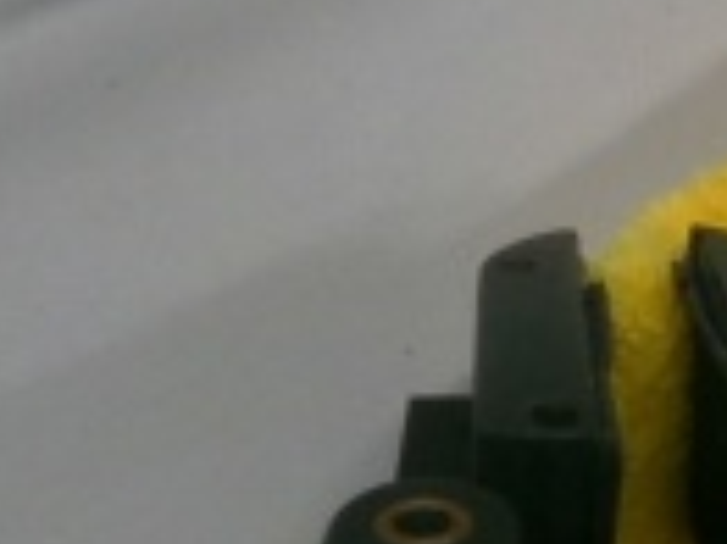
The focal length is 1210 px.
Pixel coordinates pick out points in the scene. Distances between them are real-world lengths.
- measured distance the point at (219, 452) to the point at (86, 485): 0.5 inches
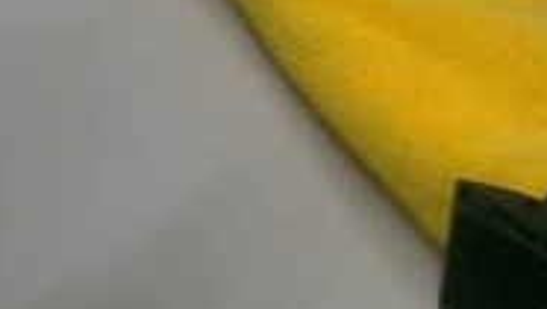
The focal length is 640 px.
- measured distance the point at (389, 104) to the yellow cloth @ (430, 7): 1.7 inches
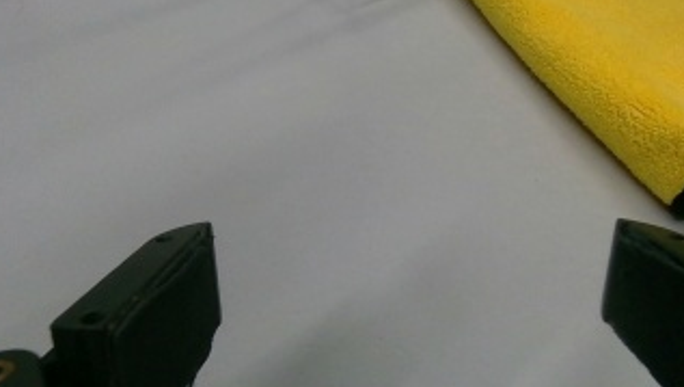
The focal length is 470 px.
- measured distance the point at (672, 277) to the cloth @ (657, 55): 6.7 inches
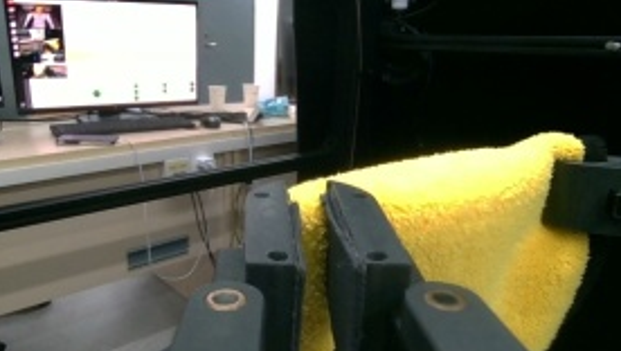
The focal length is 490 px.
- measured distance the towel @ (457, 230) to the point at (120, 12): 64.7 inches
